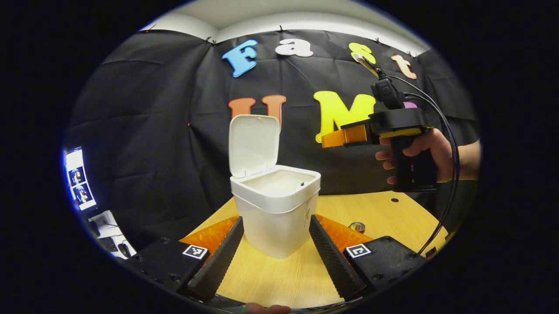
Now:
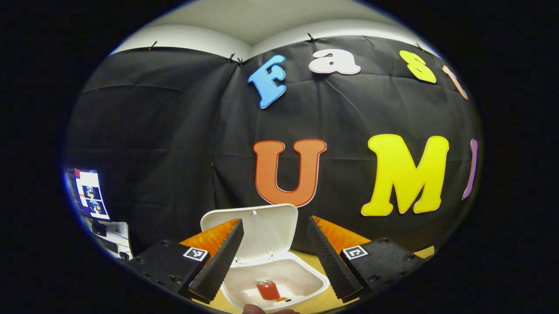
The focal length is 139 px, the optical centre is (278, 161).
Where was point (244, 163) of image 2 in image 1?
[220, 118]
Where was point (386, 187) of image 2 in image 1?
[329, 121]
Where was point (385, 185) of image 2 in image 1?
[328, 120]
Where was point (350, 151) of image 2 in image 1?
[303, 101]
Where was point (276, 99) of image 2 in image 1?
[247, 70]
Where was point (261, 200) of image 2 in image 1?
hidden
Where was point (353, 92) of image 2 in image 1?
[305, 67]
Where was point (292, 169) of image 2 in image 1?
hidden
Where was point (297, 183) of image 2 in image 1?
hidden
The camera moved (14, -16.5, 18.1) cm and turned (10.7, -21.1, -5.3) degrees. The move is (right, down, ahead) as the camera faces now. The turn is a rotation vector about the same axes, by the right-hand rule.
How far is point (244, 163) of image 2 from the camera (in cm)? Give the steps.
Same point in image 1: (220, 118)
Lens distortion: too large to triangulate
Estimated depth ≈ 66.2 cm
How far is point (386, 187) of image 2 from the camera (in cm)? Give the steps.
Same point in image 1: (329, 121)
Lens distortion: too large to triangulate
Estimated depth ≈ 35.9 cm
